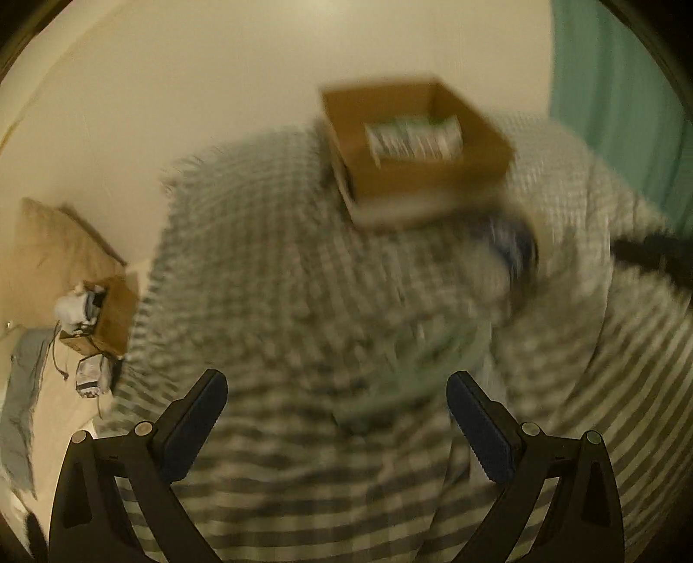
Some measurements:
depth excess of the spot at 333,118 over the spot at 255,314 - 94 mm
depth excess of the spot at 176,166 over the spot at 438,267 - 161 mm
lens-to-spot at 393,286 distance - 242 mm
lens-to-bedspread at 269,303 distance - 251 mm
